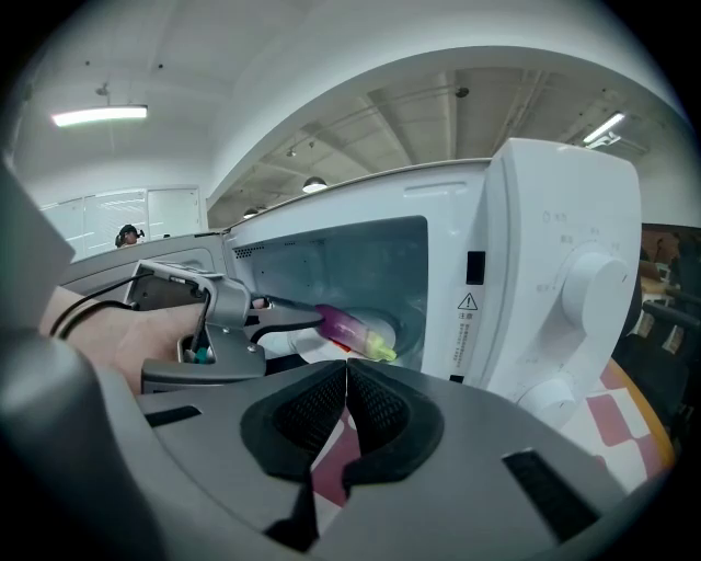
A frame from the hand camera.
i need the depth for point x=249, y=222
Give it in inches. 7.6
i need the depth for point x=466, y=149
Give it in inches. 120.2
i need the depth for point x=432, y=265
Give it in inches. 4.3
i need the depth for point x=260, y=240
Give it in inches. 7.5
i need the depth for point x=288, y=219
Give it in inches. 6.2
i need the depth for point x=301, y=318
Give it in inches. 6.5
